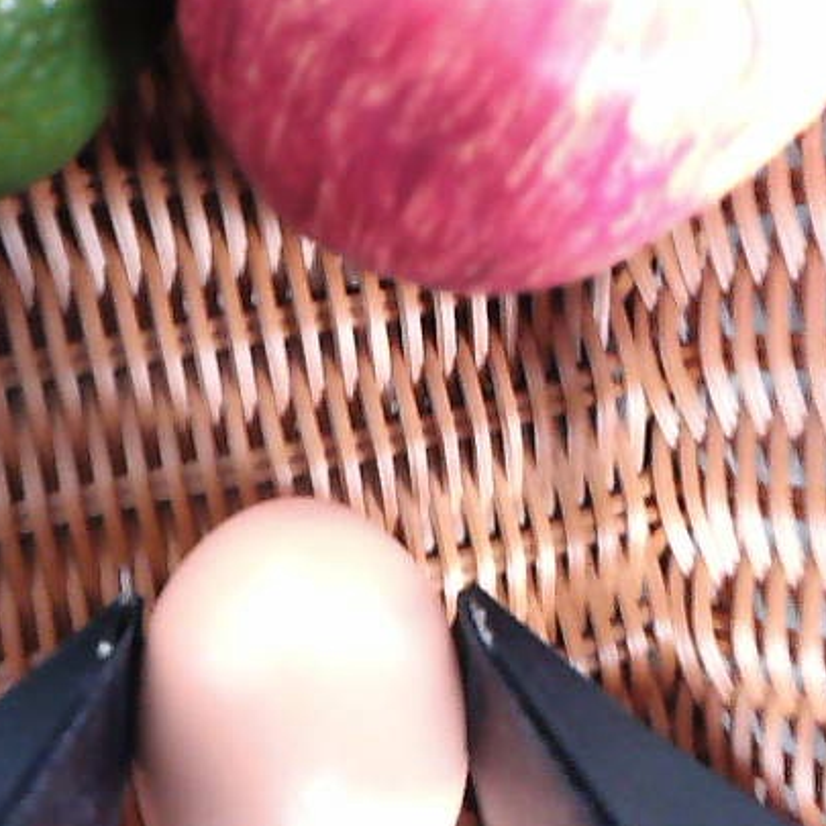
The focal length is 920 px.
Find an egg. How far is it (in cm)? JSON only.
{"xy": [302, 735], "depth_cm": 10.6}
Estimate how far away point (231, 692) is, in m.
0.11
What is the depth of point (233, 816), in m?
0.11
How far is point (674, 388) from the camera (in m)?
0.14
